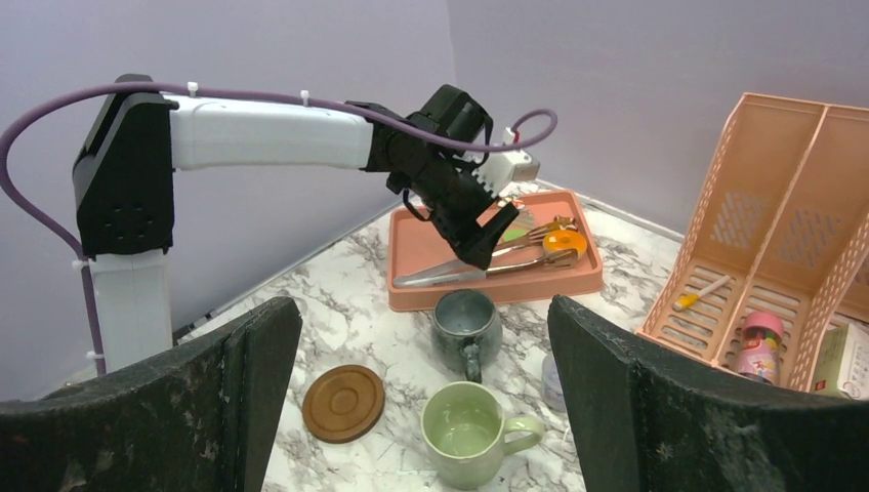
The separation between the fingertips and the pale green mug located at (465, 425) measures 420 mm.
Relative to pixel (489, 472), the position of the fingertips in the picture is higher.
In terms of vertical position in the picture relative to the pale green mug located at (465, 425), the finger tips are further up.
